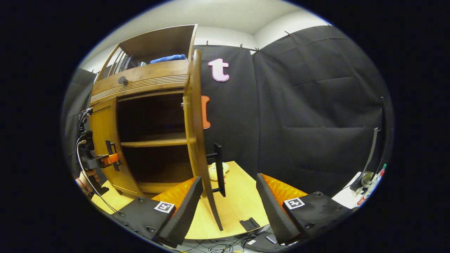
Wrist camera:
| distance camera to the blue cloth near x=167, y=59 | 371mm. |
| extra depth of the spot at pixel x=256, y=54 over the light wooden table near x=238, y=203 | 607mm. |
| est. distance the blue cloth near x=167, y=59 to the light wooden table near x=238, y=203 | 881mm. |
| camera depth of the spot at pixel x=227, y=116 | 1064mm. |
